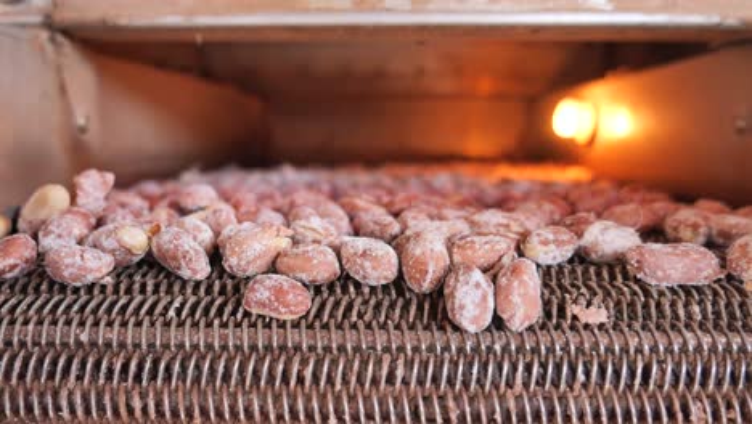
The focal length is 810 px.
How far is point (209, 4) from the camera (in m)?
0.201
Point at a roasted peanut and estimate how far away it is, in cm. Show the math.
Pixel: (672, 264)
Endpoints: (625, 260), (720, 269)
Apparent size = sqrt((720 - 625)^2 + (269 - 260)^2) = 95 px
Real size: about 2.0 cm
Depth = focal length * real size / apparent size = 810 * 2.0 / 95 = 17.1 cm
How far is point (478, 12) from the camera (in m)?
0.198
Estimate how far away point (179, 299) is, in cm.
17.1
